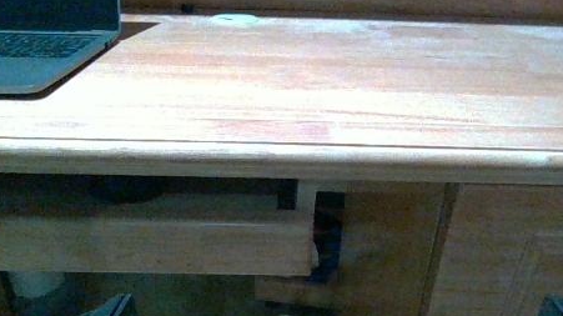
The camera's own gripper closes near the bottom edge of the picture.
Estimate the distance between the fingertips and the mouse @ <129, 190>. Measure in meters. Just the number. 0.263
